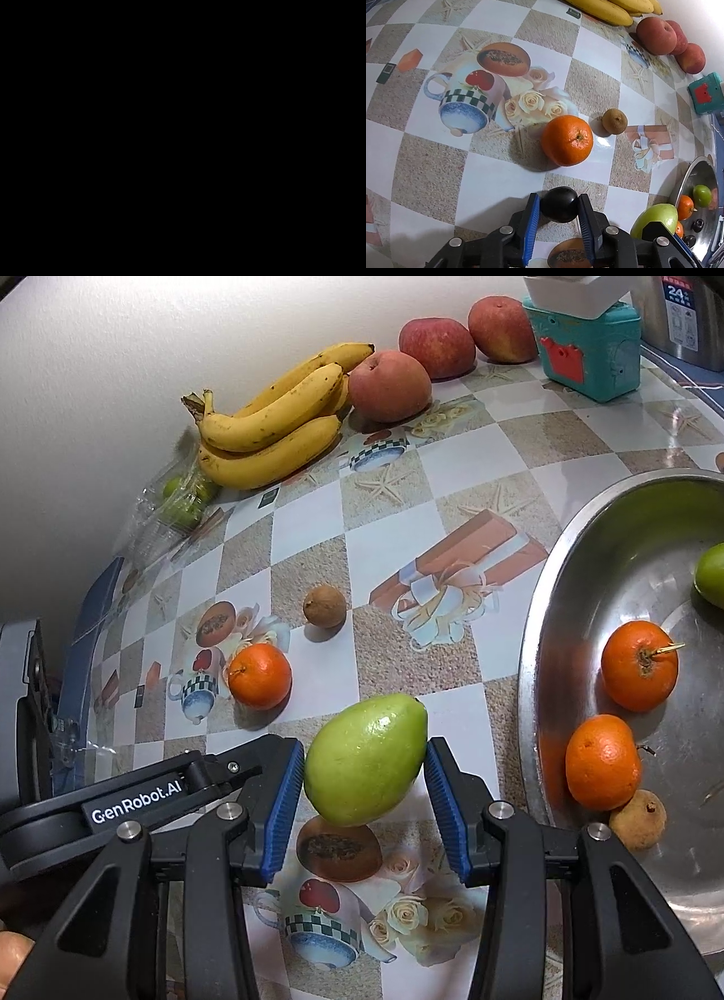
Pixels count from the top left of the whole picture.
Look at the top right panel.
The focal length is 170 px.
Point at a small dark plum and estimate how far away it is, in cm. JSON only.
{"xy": [559, 205], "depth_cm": 11.4}
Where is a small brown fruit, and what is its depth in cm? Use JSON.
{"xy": [615, 121], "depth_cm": 14.8}
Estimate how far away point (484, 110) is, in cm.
12.8
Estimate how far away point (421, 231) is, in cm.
9.7
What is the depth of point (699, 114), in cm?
27.5
